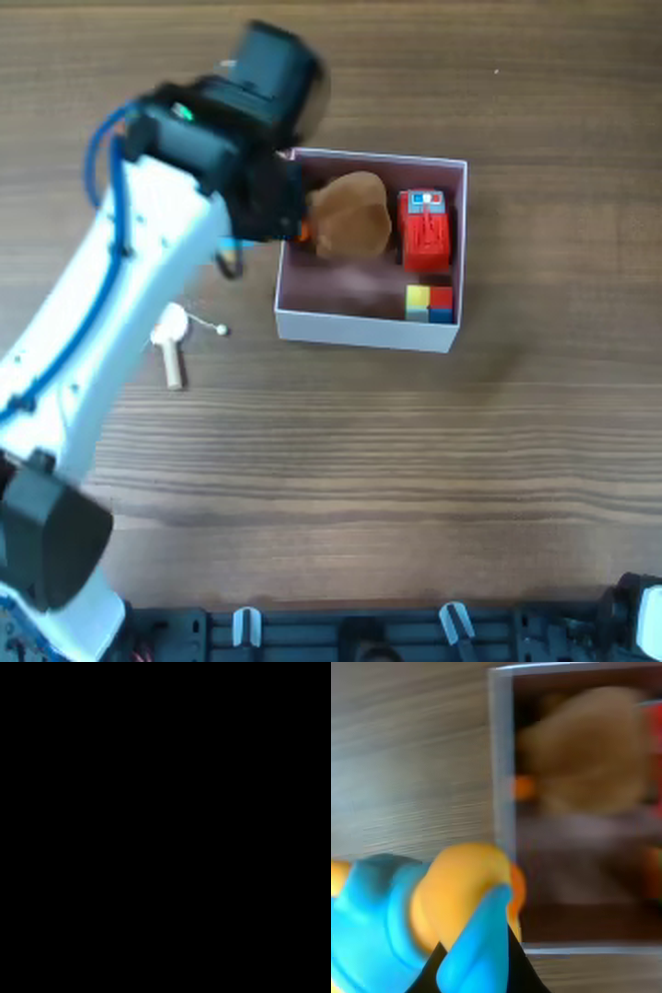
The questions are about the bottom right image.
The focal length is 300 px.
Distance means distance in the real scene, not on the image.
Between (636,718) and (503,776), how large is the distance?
94 mm

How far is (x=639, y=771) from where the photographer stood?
0.676 ft

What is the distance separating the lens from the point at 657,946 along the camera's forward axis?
0.211 meters

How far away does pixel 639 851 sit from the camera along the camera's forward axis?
288 millimetres

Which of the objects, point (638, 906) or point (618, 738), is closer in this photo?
point (618, 738)

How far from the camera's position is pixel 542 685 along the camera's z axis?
0.723 feet

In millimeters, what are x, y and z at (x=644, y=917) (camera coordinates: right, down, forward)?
(123, 76, 255)

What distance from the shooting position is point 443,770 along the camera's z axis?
0.290 m

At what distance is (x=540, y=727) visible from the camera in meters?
0.220

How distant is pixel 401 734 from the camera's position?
288mm

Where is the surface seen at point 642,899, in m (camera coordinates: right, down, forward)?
(0.138, 0.069, 0.291)

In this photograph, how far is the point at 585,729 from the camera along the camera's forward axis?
0.203 m

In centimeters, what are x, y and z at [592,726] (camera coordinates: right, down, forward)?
(6.3, -6.7, 20.2)

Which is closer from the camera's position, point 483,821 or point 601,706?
point 601,706

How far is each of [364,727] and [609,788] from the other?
234 mm

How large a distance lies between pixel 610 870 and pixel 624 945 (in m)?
0.093

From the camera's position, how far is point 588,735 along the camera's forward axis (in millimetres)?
203

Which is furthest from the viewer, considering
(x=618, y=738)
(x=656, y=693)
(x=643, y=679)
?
(x=656, y=693)

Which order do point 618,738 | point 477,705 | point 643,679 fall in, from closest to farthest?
point 618,738, point 643,679, point 477,705

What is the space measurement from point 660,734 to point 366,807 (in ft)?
0.870

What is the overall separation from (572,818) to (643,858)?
0.077m

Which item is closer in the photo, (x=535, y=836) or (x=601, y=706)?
(x=601, y=706)

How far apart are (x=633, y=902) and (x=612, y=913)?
0.119 feet
